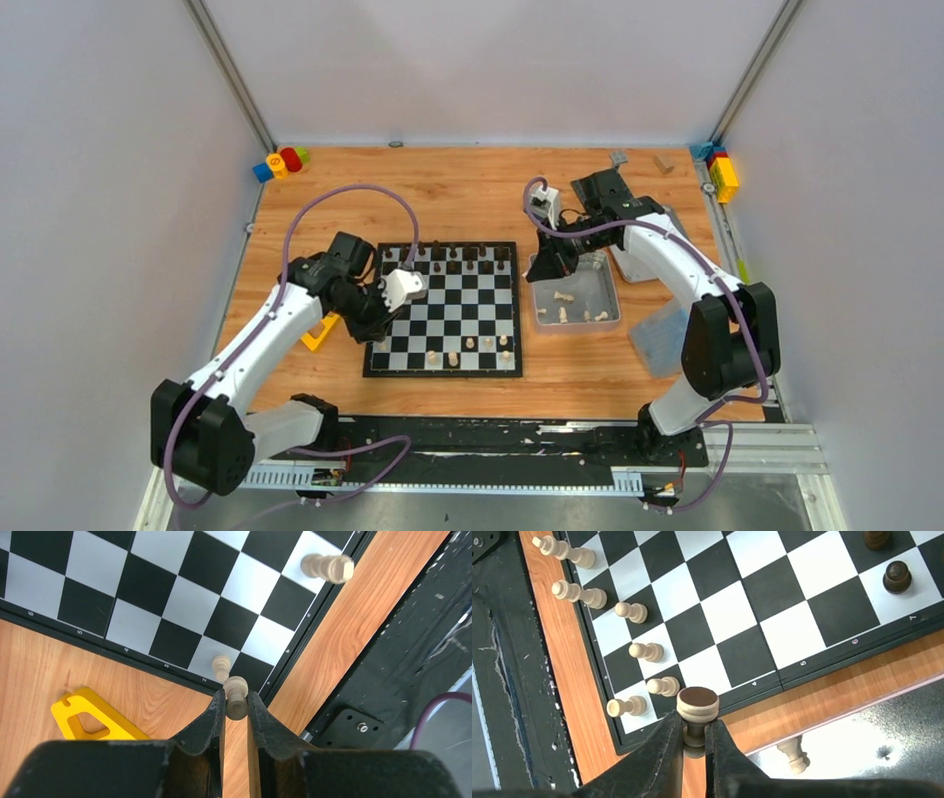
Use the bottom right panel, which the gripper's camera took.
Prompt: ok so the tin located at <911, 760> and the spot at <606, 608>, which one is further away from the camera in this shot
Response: the spot at <606, 608>

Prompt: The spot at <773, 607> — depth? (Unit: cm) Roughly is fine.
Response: 26 centimeters

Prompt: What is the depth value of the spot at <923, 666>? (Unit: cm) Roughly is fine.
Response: 24 centimeters

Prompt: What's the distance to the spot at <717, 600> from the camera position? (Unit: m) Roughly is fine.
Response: 0.28 meters

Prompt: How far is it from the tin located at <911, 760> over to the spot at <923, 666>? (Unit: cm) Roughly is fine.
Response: 6 centimeters

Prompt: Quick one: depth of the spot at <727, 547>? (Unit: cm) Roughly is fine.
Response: 28 centimeters

